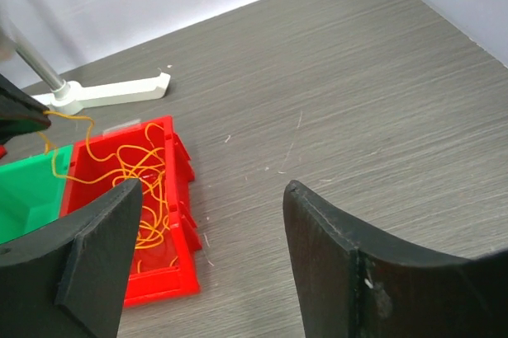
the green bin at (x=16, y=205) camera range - 45 cm
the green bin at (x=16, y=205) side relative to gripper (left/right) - Left
